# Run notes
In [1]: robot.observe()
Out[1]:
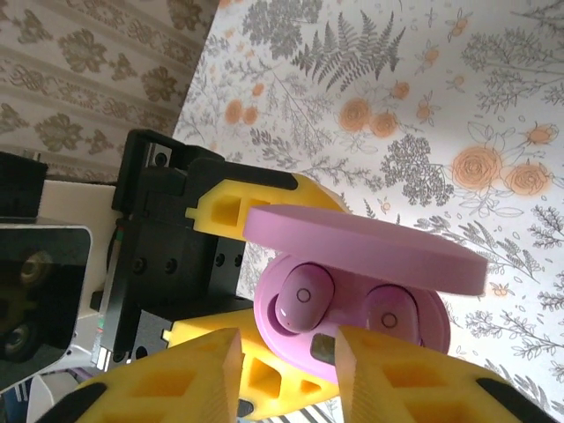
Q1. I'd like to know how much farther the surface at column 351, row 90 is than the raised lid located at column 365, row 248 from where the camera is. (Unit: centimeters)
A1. 34.1 cm

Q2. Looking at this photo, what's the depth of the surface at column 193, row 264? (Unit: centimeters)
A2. 15.1 cm

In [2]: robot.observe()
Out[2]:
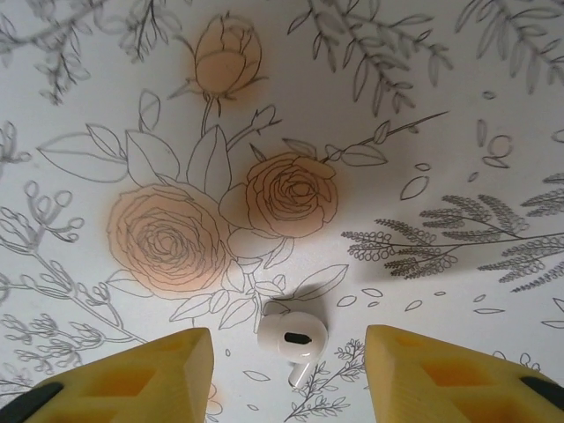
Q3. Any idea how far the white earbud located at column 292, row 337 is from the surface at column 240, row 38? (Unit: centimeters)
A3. 8.4 cm

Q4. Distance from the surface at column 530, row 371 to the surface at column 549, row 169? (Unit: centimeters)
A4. 5.3 cm

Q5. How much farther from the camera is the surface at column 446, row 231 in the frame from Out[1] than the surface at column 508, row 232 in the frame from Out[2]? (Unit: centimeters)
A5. 22.8 cm

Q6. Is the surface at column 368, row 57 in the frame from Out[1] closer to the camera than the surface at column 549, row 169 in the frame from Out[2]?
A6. no

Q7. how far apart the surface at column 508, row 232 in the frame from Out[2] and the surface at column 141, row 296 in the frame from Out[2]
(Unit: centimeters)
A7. 11.7 cm

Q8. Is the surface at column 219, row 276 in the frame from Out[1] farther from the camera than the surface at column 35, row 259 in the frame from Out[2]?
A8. yes

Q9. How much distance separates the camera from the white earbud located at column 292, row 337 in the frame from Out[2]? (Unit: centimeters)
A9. 10.4 cm

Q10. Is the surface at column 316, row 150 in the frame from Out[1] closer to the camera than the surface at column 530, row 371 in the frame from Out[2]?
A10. no

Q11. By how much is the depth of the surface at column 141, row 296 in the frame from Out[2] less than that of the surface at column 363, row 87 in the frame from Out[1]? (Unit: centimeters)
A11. 28.3 cm

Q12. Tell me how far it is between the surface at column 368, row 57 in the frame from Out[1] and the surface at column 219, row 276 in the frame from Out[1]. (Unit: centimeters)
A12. 34.1 cm

